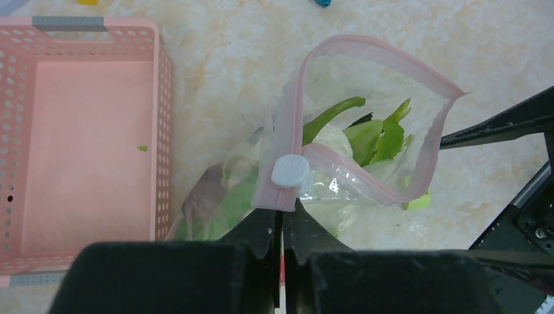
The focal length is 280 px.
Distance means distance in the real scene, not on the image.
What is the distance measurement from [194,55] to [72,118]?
192mm

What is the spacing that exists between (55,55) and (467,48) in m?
0.62

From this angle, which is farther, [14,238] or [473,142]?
[14,238]

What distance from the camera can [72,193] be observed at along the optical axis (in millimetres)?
381

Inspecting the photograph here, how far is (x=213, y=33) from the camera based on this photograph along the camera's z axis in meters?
0.42

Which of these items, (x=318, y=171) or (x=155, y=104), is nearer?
(x=318, y=171)

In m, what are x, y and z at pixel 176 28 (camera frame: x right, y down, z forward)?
(-0.159, -0.193, 0.422)

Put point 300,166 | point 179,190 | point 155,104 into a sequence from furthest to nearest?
1. point 179,190
2. point 155,104
3. point 300,166

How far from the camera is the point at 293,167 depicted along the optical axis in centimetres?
10.9

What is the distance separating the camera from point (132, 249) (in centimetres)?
3.3

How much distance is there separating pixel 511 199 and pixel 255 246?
0.49 metres

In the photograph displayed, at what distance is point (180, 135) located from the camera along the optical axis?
1.317ft

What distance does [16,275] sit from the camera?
30.5 cm

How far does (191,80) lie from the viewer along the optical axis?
413mm

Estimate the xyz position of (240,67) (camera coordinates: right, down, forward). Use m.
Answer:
(-0.061, -0.133, 0.419)

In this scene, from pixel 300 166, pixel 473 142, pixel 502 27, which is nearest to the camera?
pixel 300 166

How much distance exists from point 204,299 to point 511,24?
0.61 meters

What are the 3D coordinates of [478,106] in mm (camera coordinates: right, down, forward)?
(305, -78, 432)

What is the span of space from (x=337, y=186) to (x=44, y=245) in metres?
0.42

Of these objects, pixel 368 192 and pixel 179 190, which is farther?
pixel 179 190

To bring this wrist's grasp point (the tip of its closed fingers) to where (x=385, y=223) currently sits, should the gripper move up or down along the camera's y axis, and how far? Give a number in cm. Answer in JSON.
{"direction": "down", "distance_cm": 7.5}

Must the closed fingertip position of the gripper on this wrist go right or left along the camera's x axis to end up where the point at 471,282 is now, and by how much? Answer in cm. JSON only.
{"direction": "right", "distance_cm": 2.1}

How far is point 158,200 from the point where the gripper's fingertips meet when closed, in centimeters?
22.6

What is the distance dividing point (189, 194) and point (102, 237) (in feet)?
0.43

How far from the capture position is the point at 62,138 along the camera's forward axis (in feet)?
1.28

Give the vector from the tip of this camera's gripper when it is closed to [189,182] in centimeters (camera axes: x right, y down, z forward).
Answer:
(-12.8, 1.7, 24.4)

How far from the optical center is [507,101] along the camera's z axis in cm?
43.5
